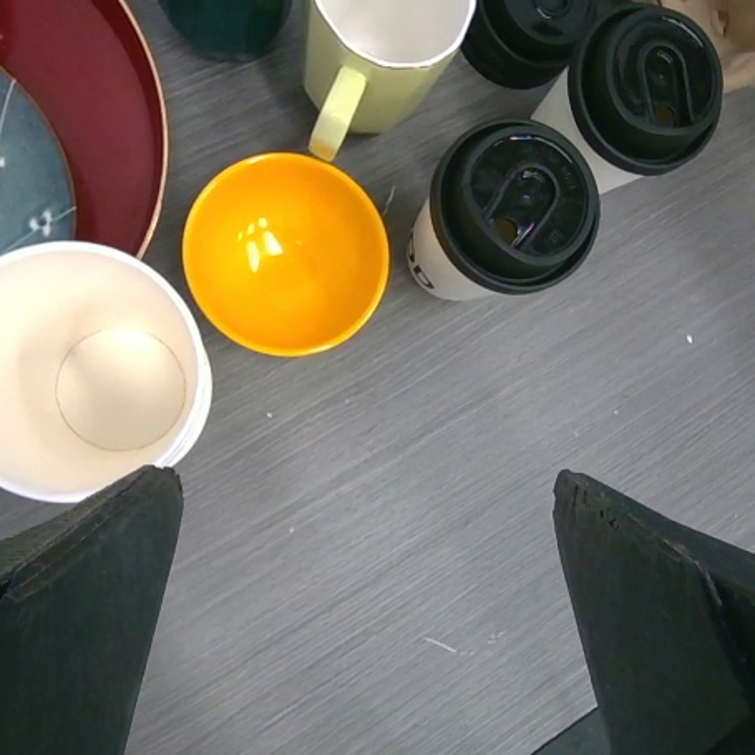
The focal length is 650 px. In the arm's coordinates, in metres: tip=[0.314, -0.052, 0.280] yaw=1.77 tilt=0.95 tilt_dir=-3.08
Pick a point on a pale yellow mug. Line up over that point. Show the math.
Pale yellow mug: pixel (375, 57)
Where the gripper would land: (290, 455)
Error right in the image ≈ 0.033 m
Error up in the image ≈ 0.196 m
Image right, in the arm's axes = (cos(yaw), sin(yaw)) = (cos(1.77), sin(1.77)) = (-0.198, 0.980)
Image up, in the arm's axes = (-sin(yaw), cos(yaw)) = (-0.980, -0.198)
Move = error right × image right + error up × image up = 0.033 × (-0.198, 0.980) + 0.196 × (-0.980, -0.198) = (-0.199, -0.006) m
Goal = tip + move = (0.314, -0.052) + (-0.199, -0.006) = (0.115, -0.058) m
Length of the move = √((-0.199)² + (-0.006)²) = 0.199 m
Lined up before moving (within 0.02 m)? 0.199 ≥ 0.02, so no
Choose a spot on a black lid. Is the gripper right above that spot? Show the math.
Black lid: pixel (513, 191)
Where the gripper would land: (290, 455)
Error right in the image ≈ 0.099 m
Error up in the image ≈ 0.130 m
Image right, in the arm's axes = (cos(yaw), sin(yaw)) = (cos(1.77), sin(1.77)) = (-0.198, 0.980)
Image up, in the arm's axes = (-sin(yaw), cos(yaw)) = (-0.980, -0.198)
Move = error right × image right + error up × image up = 0.099 × (-0.198, 0.980) + 0.130 × (-0.980, -0.198) = (-0.147, 0.071) m
Goal = tip + move = (0.314, -0.052) + (-0.147, 0.071) = (0.167, 0.019) m
Length of the move = √((-0.147)² + 0.071²) = 0.163 m
Lined up (within 0.02 m)? 0.163 ≥ 0.02, so no
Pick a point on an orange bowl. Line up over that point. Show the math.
Orange bowl: pixel (284, 239)
Where the gripper would land: (290, 455)
Error right in the image ≈ -0.007 m
Error up in the image ≈ 0.129 m
Image right, in the arm's axes = (cos(yaw), sin(yaw)) = (cos(1.77), sin(1.77)) = (-0.198, 0.980)
Image up, in the arm's axes = (-sin(yaw), cos(yaw)) = (-0.980, -0.198)
Move = error right × image right + error up × image up = -0.007 × (-0.198, 0.980) + 0.129 × (-0.980, -0.198) = (-0.125, -0.032) m
Goal = tip + move = (0.314, -0.052) + (-0.125, -0.032) = (0.189, -0.084) m
Length of the move = √((-0.125)² + (-0.032)²) = 0.129 m
Lined up before moving (within 0.02 m)? 0.129 ≥ 0.02, so no
